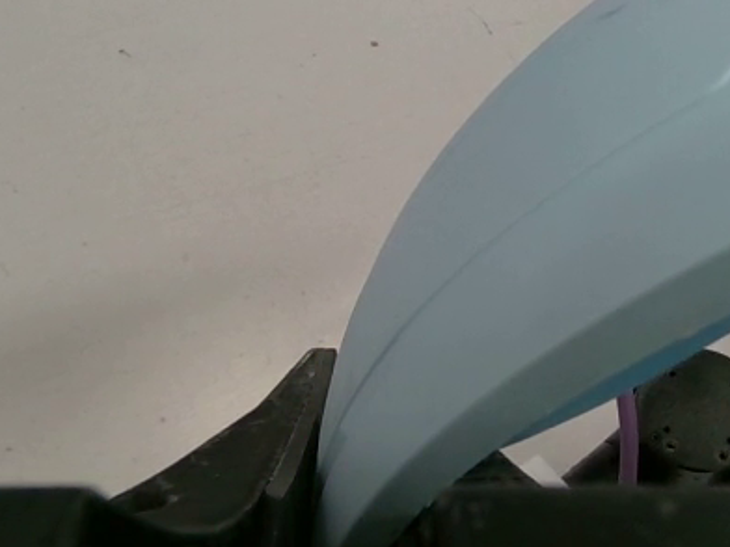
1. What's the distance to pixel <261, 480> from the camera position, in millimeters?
82
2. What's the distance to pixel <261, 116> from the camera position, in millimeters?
589
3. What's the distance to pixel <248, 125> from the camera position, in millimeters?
584
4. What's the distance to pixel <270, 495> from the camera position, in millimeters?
77
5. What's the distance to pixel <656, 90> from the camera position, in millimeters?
68
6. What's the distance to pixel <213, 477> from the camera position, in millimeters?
84
